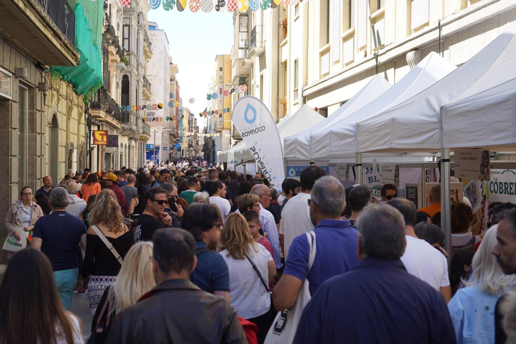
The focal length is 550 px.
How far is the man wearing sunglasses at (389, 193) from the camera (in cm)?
776.6
